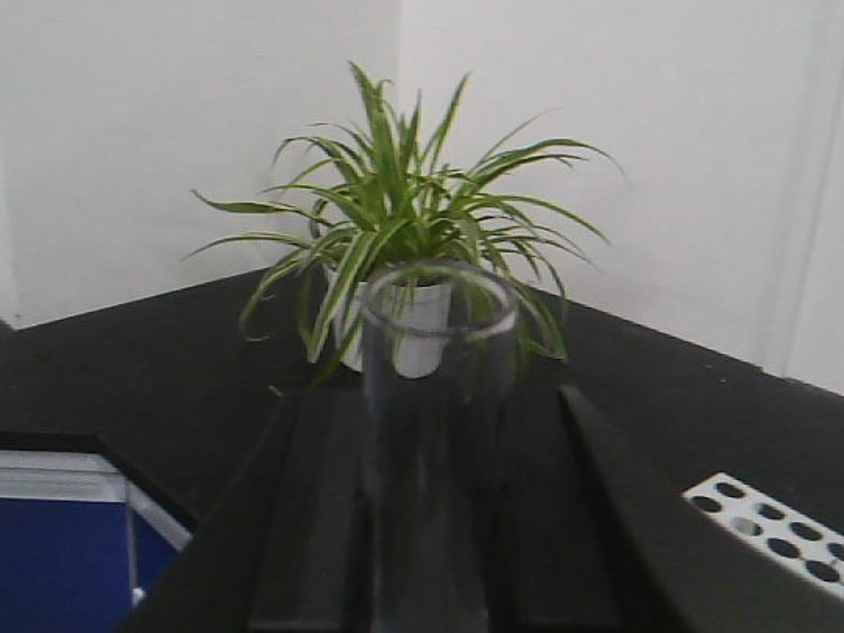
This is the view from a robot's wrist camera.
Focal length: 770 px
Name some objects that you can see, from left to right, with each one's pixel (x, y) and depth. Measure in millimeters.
1. green spider plant: [375, 195], 944 mm
2. white plant pot: [414, 356], 97 mm

